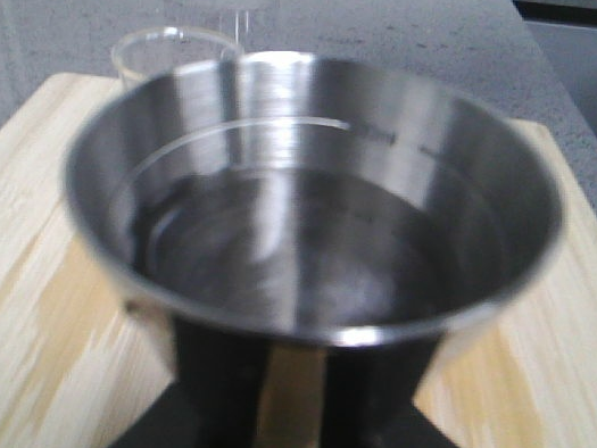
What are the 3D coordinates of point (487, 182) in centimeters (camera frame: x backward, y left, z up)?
(-9.6, -3.2, 0.7)

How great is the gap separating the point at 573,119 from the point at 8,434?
0.350 meters

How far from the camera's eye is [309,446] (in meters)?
0.073

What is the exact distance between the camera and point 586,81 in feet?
2.387

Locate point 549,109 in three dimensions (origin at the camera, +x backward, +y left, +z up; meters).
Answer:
(-0.370, -0.163, 0.075)

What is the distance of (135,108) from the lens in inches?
3.57

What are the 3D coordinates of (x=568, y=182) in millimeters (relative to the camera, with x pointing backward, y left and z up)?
(-273, -128, 20)

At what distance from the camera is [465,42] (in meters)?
0.446

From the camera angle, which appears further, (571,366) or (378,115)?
(571,366)

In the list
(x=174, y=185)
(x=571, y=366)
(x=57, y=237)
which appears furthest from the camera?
(x=57, y=237)

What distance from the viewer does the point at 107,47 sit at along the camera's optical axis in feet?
1.265

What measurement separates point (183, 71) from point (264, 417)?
0.196 feet

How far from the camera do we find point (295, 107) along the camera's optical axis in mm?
109

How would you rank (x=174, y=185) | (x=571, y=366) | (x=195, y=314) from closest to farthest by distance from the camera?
(x=195, y=314), (x=174, y=185), (x=571, y=366)

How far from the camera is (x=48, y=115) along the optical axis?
278mm

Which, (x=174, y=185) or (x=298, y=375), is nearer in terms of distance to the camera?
(x=298, y=375)

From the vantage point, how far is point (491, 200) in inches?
3.76

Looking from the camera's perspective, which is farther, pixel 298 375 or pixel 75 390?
pixel 75 390

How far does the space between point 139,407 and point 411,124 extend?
115 millimetres

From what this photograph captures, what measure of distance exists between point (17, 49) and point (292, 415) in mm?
385

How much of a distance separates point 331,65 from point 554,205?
0.157ft

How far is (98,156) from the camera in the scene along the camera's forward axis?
82mm
